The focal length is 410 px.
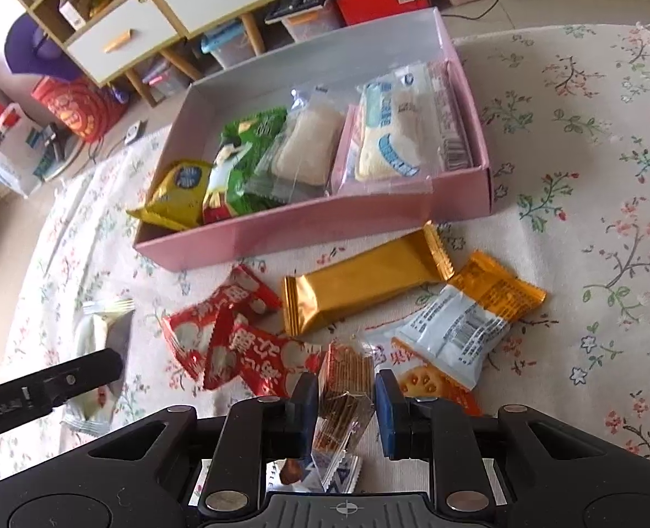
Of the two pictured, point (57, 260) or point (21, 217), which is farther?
point (21, 217)

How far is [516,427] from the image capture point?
75 millimetres

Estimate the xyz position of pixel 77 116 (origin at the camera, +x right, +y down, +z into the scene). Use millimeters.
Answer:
(-913, -548, 1242)

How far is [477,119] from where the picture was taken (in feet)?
0.703

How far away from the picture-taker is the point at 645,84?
22.2 centimetres

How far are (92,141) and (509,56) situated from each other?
59.58 inches

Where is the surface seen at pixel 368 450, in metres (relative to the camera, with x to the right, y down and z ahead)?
(0.021, 0.094, 0.192)

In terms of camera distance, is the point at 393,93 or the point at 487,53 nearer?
the point at 393,93

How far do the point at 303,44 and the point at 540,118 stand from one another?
0.691ft

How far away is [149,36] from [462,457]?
1242 mm

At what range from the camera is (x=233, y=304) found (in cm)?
24.5

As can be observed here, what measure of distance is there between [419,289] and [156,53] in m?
1.227

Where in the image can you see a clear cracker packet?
(342, 398)

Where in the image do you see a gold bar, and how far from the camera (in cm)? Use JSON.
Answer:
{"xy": [364, 279], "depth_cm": 23.4}

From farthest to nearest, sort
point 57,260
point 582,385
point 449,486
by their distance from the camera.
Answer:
point 57,260 > point 582,385 > point 449,486

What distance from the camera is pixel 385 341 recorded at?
0.213 meters

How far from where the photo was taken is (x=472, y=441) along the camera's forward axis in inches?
2.83

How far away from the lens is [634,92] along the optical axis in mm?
224

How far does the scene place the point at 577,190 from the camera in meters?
0.213
